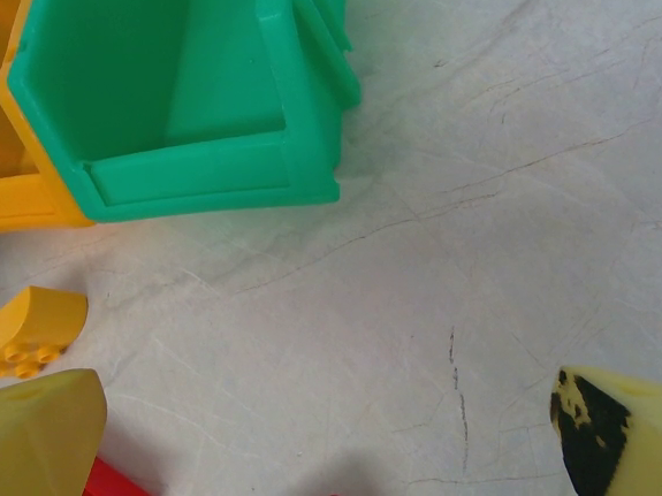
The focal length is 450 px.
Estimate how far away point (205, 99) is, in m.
0.239
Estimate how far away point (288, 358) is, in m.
0.180
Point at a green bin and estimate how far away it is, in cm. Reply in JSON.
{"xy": [175, 70], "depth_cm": 25.2}
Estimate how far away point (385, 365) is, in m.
0.164
